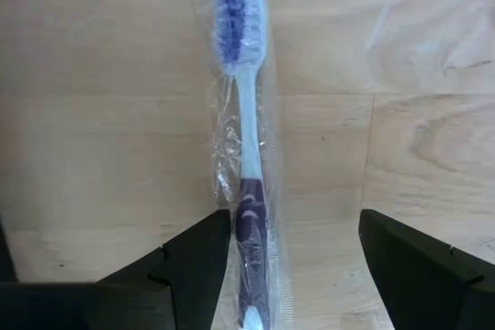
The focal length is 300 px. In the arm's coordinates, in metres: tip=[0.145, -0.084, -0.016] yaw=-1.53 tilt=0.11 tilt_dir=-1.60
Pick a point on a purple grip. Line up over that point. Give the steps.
Purple grip: at (251, 214)
Where the gripper would land: (292, 219)
Gap right in the image ≈ -0.016 m
Gap up in the image ≈ 0.008 m
Image right, in the arm's axes = (cos(yaw), sin(yaw)) = (cos(-1.53), sin(-1.53)) = (0.041, -0.999)
Image up, in the arm's axes = (-sin(yaw), cos(yaw)) = (0.999, 0.041)
Move = gap right × image right + gap up × image up = -0.016 × (0.041, -0.999) + 0.008 × (0.999, 0.041) = (0.007, 0.016) m
New position = tip + move = (0.145, -0.084) + (0.007, 0.016) = (0.152, -0.068) m
Length of the move = √(0.007² + 0.016²) = 0.017 m
Lined up before moving (within 0.02 m)? 0.017 < 0.02, so yes
